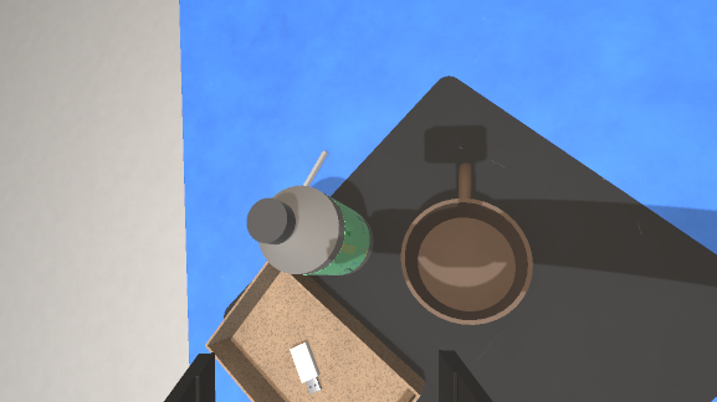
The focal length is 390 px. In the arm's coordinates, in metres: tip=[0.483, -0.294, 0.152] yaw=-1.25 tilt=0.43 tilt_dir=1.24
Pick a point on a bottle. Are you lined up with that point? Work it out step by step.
Bottle: at (310, 233)
Spot straight below the gripper: (419, 314)
Error right in the picture: about -0.056 m
Error up in the picture: about 0.064 m
Picture right, in the arm's axes = (cos(yaw), sin(yaw)) = (cos(-1.25), sin(-1.25)) = (0.315, -0.949)
Picture up, in the arm's axes = (-sin(yaw), cos(yaw)) = (0.949, 0.315)
Move = error right * picture right + error up * picture up = -0.056 * (0.315, -0.949) + 0.064 * (0.949, 0.315) = (0.043, 0.073) m
Target = tip + move = (0.483, -0.294) + (0.043, 0.073) = (0.526, -0.221) m
Length of the move = sqrt(0.043^2 + 0.073^2) = 0.085 m
Lined up (within 0.02 m)? 0.085 >= 0.02, so no
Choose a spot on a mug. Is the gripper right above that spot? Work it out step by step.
Mug: at (466, 258)
Spot straight below the gripper: (419, 314)
Error right in the picture: about 0.045 m
Error up in the picture: about 0.049 m
Picture right, in the arm's axes = (cos(yaw), sin(yaw)) = (cos(-1.25), sin(-1.25)) = (0.315, -0.949)
Picture up, in the arm's axes = (-sin(yaw), cos(yaw)) = (0.949, 0.315)
Move = error right * picture right + error up * picture up = 0.045 * (0.315, -0.949) + 0.049 * (0.949, 0.315) = (0.061, -0.027) m
Target = tip + move = (0.483, -0.294) + (0.061, -0.027) = (0.544, -0.321) m
Length of the move = sqrt(0.061^2 + (-0.027)^2) = 0.067 m
Lined up (within 0.02 m)? 0.067 >= 0.02, so no
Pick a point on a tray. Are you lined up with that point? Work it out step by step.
Tray: at (343, 365)
Spot straight below the gripper: (419, 314)
Error right in the picture: about -0.074 m
Error up in the picture: about -0.047 m
Picture right, in the arm's axes = (cos(yaw), sin(yaw)) = (cos(-1.25), sin(-1.25)) = (0.315, -0.949)
Picture up, in the arm's axes = (-sin(yaw), cos(yaw)) = (0.949, 0.315)
Move = error right * picture right + error up * picture up = -0.074 * (0.315, -0.949) + (-0.047) * (0.949, 0.315) = (-0.068, 0.055) m
Target = tip + move = (0.483, -0.294) + (-0.068, 0.055) = (0.415, -0.239) m
Length of the move = sqrt((-0.068)^2 + 0.055^2) = 0.087 m
Lined up (within 0.02 m)? 0.087 >= 0.02, so no
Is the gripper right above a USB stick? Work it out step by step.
USB stick: at (306, 366)
Spot straight below the gripper: (419, 314)
Error right in the picture: about -0.108 m
Error up in the picture: about -0.048 m
Picture right, in the arm's axes = (cos(yaw), sin(yaw)) = (cos(-1.25), sin(-1.25)) = (0.315, -0.949)
Picture up, in the arm's axes = (-sin(yaw), cos(yaw)) = (0.949, 0.315)
Move = error right * picture right + error up * picture up = -0.108 * (0.315, -0.949) + (-0.048) * (0.949, 0.315) = (-0.080, 0.087) m
Target = tip + move = (0.483, -0.294) + (-0.080, 0.087) = (0.403, -0.207) m
Length of the move = sqrt((-0.080)^2 + 0.087^2) = 0.118 m
Lined up (within 0.02 m)? 0.118 >= 0.02, so no
